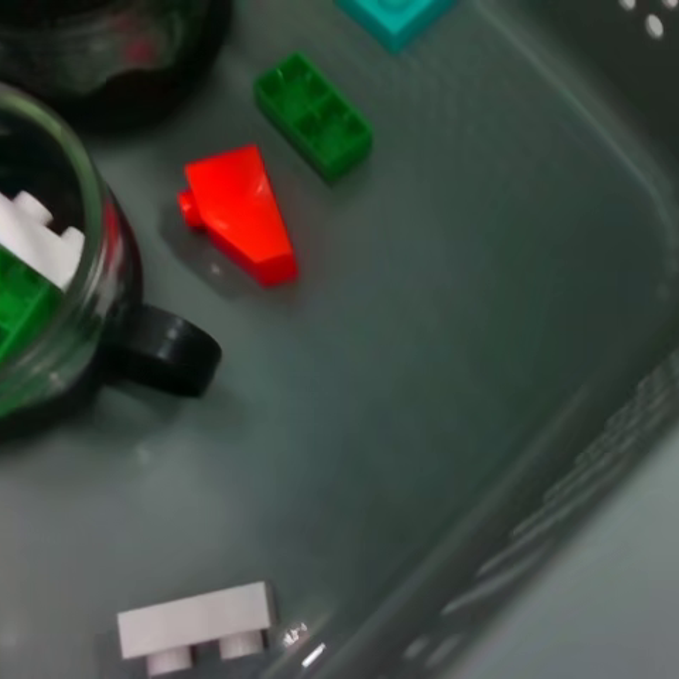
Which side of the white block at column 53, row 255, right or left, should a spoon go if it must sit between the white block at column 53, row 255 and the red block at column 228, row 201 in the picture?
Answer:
right
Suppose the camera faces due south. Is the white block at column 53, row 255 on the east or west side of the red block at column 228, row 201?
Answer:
east
